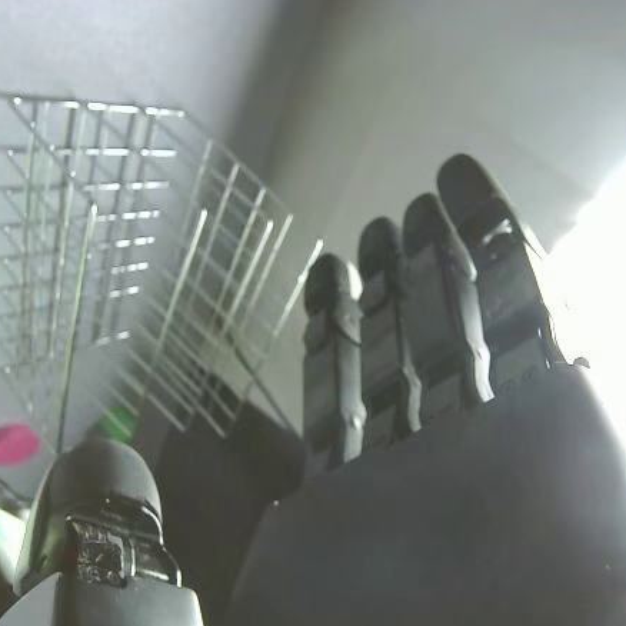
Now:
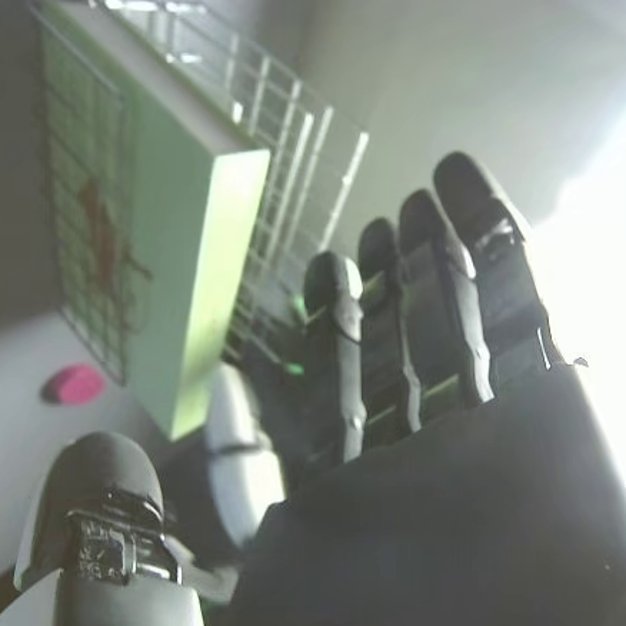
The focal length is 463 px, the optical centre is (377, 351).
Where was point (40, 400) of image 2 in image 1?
out of view
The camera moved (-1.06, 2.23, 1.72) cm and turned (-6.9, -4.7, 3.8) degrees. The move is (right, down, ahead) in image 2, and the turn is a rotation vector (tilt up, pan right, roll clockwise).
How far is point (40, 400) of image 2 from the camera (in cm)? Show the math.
In image 1: out of view, so can't triangulate
Depth: about 43.0 cm
